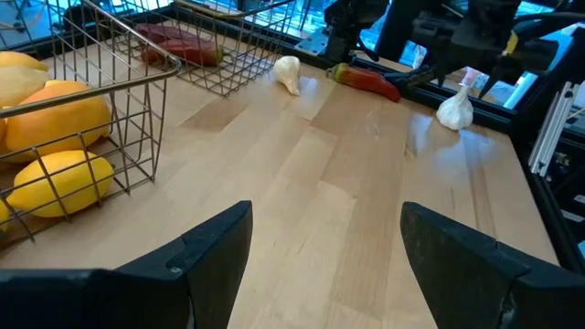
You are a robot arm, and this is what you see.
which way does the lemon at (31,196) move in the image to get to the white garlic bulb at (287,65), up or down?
Up
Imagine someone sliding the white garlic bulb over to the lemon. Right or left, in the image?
Left
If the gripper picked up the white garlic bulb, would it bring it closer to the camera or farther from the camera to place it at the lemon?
Closer
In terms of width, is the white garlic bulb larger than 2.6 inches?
No
